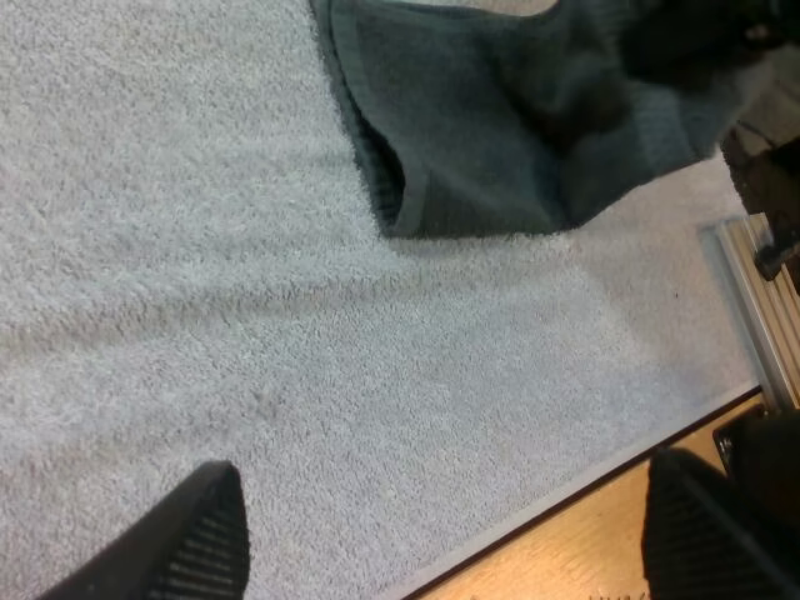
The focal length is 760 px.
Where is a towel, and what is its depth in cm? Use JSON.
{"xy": [493, 124], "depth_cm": 44.4}
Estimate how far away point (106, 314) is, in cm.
29.2
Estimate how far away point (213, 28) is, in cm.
36.1
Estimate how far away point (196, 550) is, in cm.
8.3
